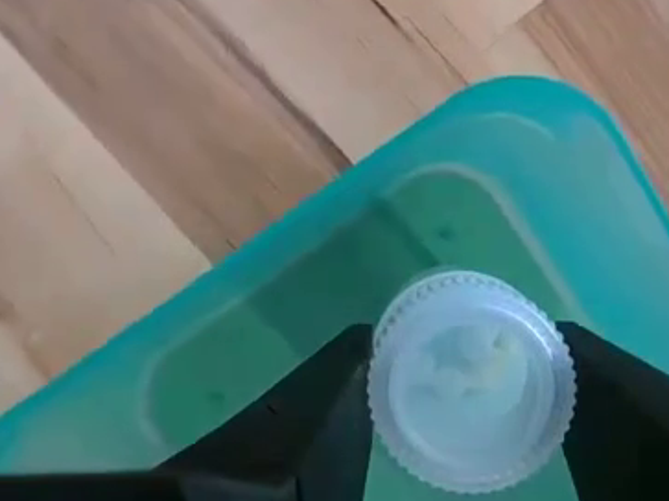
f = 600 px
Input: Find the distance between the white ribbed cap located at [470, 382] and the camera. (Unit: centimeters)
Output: 8.7 cm
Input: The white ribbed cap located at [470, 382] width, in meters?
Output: 0.031 m
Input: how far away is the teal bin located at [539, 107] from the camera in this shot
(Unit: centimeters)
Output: 15.8 cm
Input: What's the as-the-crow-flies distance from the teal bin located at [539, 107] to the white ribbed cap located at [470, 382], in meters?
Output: 0.094 m
